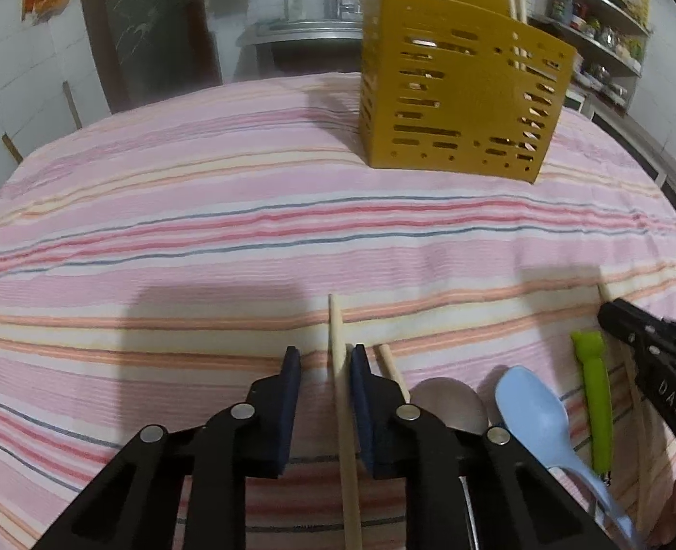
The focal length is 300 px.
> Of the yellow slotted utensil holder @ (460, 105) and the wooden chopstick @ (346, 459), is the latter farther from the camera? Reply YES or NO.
NO
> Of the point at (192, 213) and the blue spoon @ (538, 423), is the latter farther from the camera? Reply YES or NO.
NO
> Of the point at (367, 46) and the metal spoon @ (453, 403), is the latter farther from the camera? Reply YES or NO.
NO
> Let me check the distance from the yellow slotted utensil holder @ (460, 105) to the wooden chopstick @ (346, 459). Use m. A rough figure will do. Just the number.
0.21
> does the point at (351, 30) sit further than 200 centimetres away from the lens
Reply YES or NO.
NO
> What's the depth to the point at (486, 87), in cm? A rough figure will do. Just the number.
15
